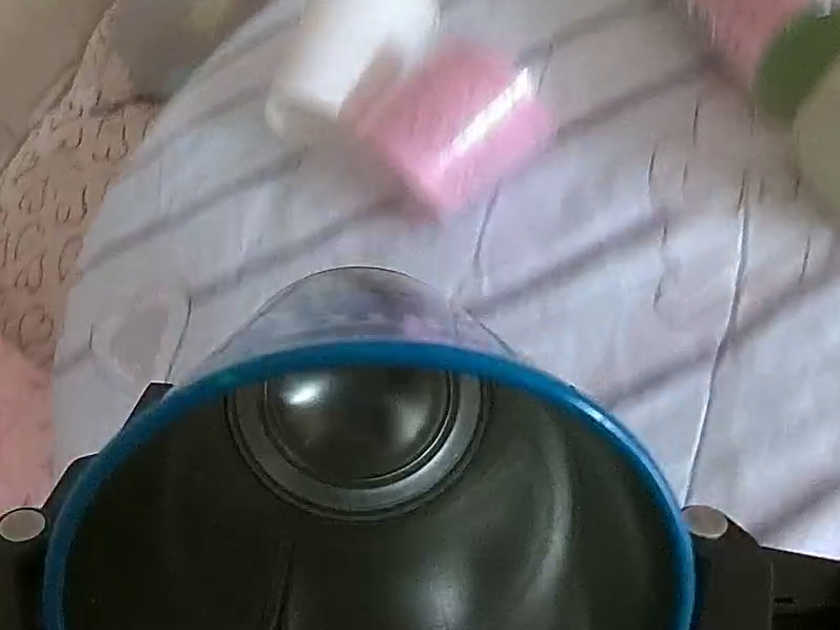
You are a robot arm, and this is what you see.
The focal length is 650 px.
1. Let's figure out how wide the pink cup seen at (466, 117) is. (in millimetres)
67 mm, roughly.
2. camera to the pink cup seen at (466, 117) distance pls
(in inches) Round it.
About 10 in.
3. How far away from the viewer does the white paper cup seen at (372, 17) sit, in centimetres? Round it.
Approximately 30 cm.
